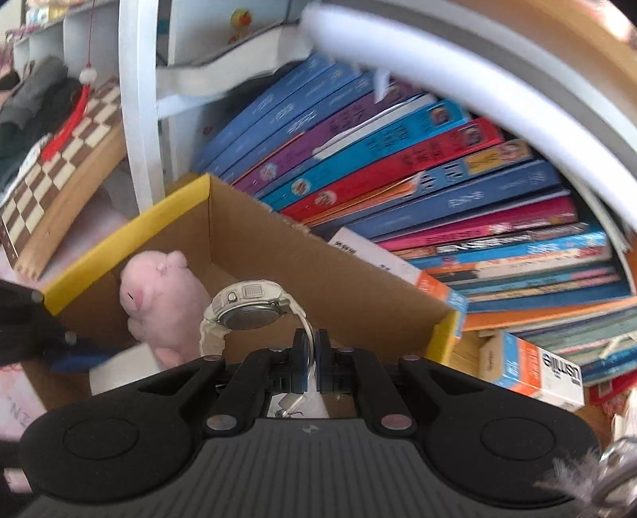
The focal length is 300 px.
(1) From the camera, how far is point (380,107)?
Solution: About 20.6 cm.
(2) Point (313,252): more than 30 cm from the lens or not?
Solution: No.
(3) Which is farther from the spot the photo was taken from, point (330,371) or point (172,245)?
Solution: Point (172,245).
(4) What's the distance to point (516,146) from the camera position?
Solution: About 16.9 cm.
(5) How far does the camera sit from point (467,216)?
Solution: About 22.0 cm.
(6) Find the depth of point (159,340).
Solution: About 19.2 cm.
